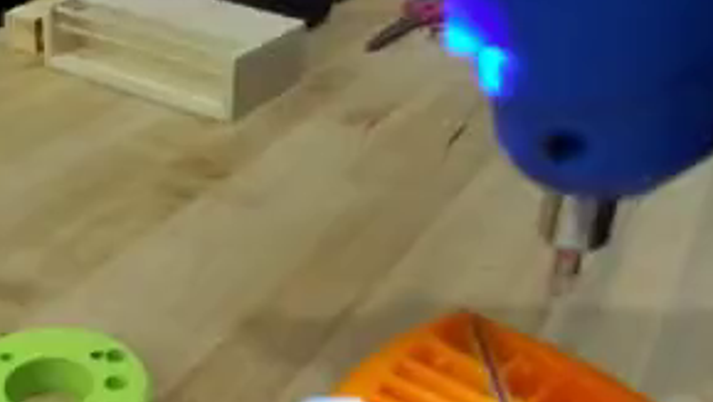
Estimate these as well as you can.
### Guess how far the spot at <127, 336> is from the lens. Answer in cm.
43.9

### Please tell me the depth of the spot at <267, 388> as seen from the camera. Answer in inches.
16.6

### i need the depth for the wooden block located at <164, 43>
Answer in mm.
694

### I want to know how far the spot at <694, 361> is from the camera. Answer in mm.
488

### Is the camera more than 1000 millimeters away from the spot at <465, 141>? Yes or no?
no

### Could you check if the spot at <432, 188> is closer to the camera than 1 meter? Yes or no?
yes

